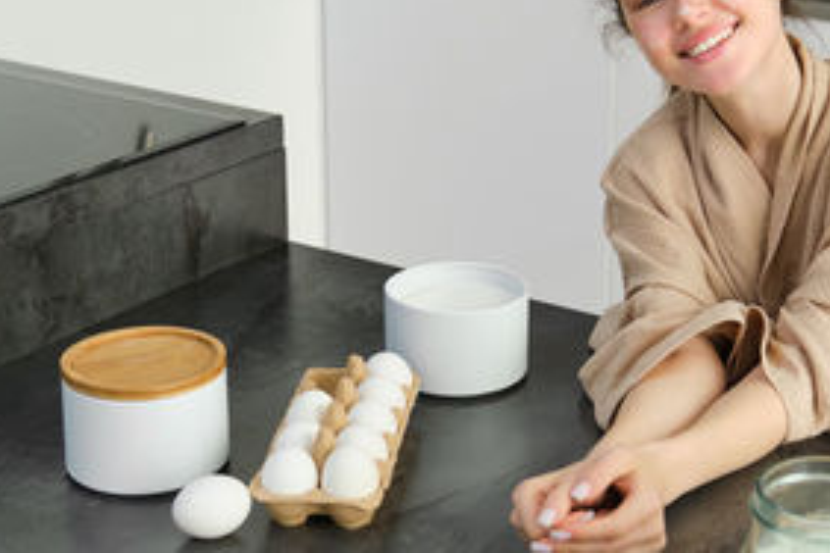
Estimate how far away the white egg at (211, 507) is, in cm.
118.0
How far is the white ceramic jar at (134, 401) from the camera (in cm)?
123.6
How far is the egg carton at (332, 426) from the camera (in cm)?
122.3
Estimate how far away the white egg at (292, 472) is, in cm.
118.6
